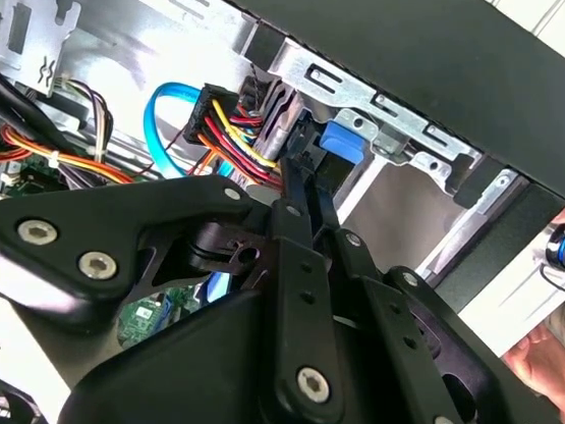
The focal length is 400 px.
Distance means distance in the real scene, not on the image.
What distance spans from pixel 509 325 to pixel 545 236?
4.37 inches

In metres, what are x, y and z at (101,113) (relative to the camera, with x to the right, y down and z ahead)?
(-0.112, -0.061, 0.244)

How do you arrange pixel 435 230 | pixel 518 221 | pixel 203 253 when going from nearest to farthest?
1. pixel 203 253
2. pixel 518 221
3. pixel 435 230

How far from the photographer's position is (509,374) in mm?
95

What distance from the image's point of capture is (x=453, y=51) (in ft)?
0.40

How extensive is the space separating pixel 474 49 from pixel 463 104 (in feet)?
0.06

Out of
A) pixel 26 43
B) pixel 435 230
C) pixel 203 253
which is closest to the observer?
pixel 203 253

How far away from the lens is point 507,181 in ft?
0.50

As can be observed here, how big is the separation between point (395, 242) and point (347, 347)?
0.498ft

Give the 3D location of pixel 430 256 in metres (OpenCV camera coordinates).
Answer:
(0.062, 0.019, 0.170)

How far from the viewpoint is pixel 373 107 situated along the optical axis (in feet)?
0.44

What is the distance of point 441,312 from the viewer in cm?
11.0

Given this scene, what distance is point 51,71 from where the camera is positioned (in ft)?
0.74

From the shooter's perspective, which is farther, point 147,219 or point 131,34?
point 131,34

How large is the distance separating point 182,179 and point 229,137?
5.8 cm

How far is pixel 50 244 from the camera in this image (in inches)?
2.69

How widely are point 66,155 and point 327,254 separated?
159 millimetres

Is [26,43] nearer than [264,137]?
No

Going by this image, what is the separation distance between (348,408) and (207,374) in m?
0.03

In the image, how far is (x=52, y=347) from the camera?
6.4cm

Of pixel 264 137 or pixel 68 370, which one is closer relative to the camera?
pixel 68 370

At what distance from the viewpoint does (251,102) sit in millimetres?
249

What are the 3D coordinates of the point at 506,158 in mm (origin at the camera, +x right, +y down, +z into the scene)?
(77, -18, 141)
